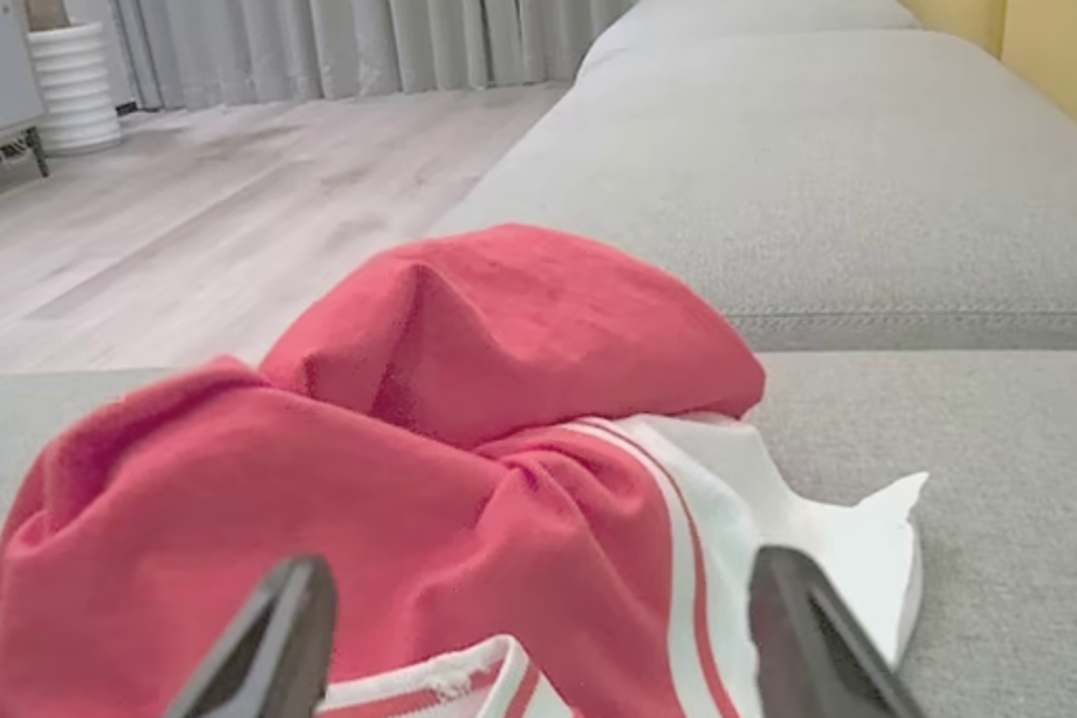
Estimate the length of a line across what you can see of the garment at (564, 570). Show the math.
Physical span ≈ 20.6 cm
Edge pixels: (2, 528), (920, 597)
Apparent span = √((920 - 2)² + (597 - 528)²) = 921 px
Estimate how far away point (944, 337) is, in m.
0.595
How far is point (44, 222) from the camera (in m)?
2.458
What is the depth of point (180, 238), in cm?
220.0
